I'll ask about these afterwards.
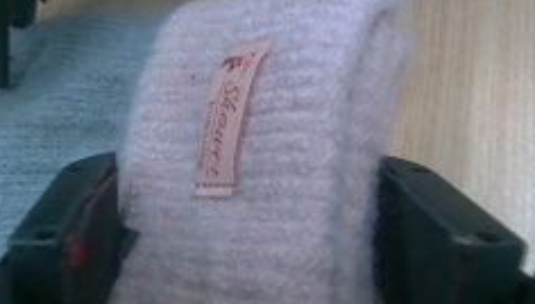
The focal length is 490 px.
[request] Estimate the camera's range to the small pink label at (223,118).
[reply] 0.092 m
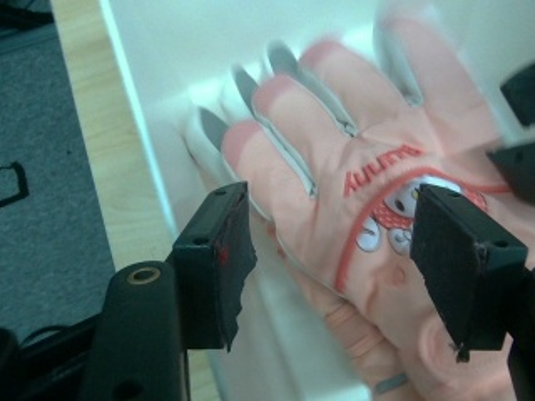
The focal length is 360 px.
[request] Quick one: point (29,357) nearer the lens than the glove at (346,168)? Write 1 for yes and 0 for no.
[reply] 1
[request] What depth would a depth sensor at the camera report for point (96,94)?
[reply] 0.278 m
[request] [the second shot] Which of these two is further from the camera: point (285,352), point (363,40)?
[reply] point (363,40)
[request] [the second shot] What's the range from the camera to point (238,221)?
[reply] 0.096 m
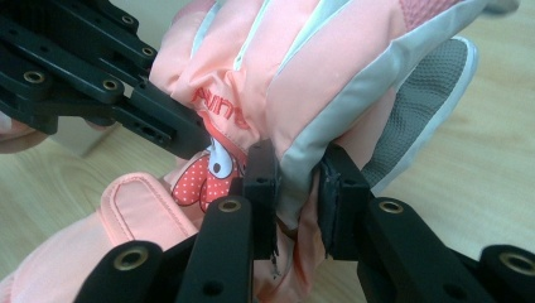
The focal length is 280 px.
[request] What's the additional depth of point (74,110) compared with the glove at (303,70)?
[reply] 0.029 m
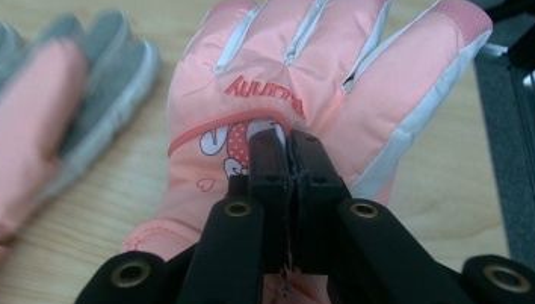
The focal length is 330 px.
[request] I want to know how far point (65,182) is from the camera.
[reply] 0.173 m
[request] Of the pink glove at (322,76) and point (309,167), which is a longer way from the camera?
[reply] the pink glove at (322,76)
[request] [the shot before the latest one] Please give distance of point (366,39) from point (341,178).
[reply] 0.036 m
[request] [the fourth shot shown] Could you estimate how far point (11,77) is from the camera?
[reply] 0.185 m
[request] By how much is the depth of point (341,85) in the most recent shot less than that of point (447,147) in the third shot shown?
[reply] 0.081 m
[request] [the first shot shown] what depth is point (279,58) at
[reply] 0.094 m
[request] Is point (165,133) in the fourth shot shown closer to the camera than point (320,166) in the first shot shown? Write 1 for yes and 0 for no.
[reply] 0
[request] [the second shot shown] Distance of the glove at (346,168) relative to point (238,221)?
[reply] 0.071 m
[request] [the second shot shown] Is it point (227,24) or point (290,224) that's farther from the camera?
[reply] point (227,24)
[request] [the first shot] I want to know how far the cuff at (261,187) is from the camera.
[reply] 0.098 m
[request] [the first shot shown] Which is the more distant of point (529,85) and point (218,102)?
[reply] point (529,85)
